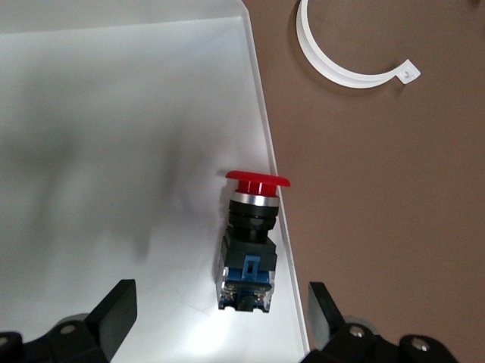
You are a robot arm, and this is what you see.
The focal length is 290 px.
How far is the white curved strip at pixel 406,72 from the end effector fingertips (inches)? Close to 14.0 in.
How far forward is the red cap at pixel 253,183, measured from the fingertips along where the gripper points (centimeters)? 0.7 cm along the approach axis.
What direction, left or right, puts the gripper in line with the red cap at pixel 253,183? Looks like right.
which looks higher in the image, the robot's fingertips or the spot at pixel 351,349 In the image, the robot's fingertips appear higher than the spot at pixel 351,349.
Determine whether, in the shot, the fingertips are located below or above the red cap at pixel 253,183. The fingertips appear below the red cap at pixel 253,183 in the shot.
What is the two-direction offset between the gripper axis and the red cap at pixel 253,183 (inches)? It's 0.6 in to the right and 2.3 in up.
